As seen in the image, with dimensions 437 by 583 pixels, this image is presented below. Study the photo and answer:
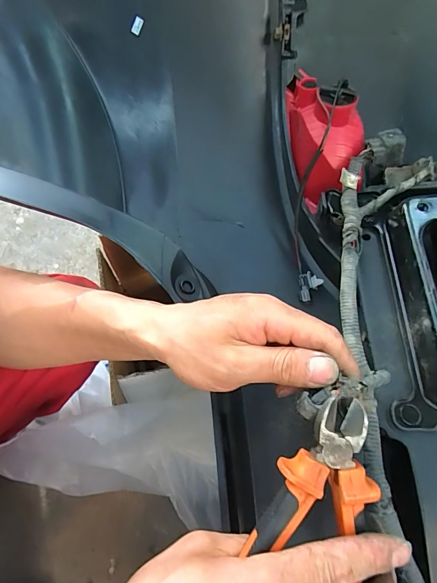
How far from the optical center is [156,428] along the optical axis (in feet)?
1.31

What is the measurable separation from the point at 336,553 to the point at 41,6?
1.765 ft

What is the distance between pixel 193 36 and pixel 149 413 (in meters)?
0.43

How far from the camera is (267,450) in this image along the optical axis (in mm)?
375

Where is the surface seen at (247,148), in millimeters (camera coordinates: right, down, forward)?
(37, -178, 451)

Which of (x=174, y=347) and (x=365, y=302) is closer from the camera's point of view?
(x=174, y=347)

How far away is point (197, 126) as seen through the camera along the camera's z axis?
1.440ft

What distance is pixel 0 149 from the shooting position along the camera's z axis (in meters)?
0.40

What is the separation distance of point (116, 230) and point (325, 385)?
0.23 m

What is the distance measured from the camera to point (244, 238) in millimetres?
441

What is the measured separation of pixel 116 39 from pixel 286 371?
403mm

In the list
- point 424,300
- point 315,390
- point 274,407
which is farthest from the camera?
point 274,407

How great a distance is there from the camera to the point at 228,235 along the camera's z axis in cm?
43.6

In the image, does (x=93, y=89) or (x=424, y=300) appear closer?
(x=424, y=300)

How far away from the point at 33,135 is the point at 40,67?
7.5 cm

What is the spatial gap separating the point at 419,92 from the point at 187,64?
27.9 centimetres

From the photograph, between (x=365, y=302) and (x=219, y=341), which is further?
(x=365, y=302)

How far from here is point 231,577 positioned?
0.18 metres

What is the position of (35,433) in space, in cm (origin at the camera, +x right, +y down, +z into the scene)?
(-21.2, 16.5, 41.8)

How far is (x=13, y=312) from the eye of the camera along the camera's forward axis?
12.78 inches

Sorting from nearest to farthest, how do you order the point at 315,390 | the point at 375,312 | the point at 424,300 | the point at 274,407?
the point at 315,390 < the point at 424,300 < the point at 375,312 < the point at 274,407

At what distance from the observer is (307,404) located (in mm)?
225

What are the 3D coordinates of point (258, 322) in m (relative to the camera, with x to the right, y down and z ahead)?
(0.026, 0.020, 0.235)
